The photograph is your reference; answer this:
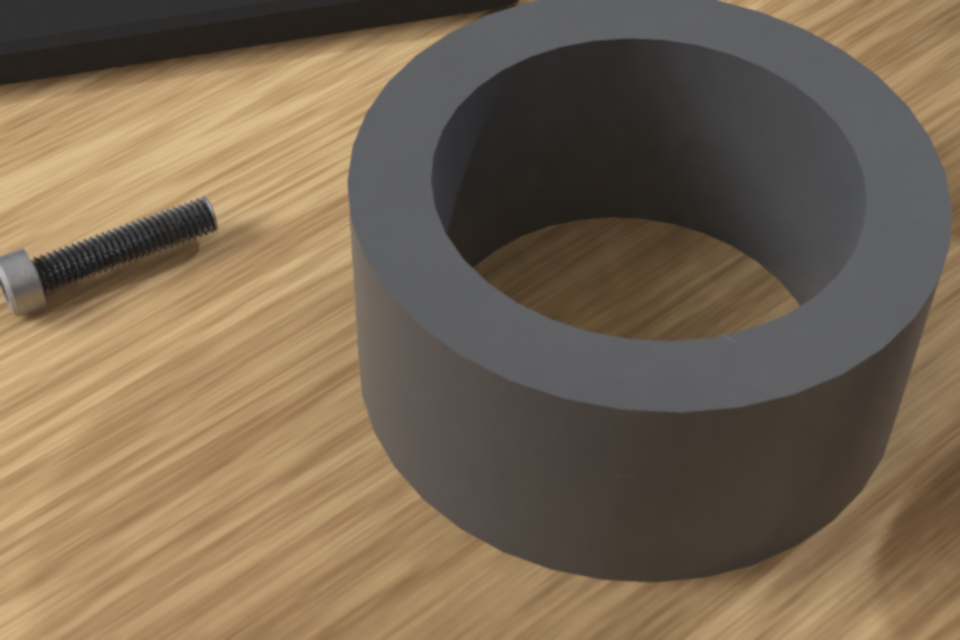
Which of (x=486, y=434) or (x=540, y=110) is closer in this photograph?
(x=486, y=434)

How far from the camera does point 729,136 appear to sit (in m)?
0.336

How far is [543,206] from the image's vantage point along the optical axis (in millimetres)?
354

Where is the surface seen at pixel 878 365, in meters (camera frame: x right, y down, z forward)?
(0.065, 0.007, 0.278)

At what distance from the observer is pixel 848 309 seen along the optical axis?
0.917ft

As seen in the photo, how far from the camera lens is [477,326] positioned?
27.6cm

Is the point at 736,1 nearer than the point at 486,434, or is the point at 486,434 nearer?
the point at 486,434

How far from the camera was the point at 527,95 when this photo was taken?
32.8 cm

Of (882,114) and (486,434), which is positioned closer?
(486,434)

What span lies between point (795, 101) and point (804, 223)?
2.6 centimetres

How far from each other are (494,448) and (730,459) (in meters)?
0.039

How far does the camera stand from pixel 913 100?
0.387 metres

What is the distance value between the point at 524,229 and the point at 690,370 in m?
0.092

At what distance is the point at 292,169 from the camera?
0.370 meters

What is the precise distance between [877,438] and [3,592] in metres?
0.155

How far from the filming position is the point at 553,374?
0.270 m

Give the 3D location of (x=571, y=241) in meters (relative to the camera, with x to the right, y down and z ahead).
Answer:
(0.019, -0.016, 0.356)
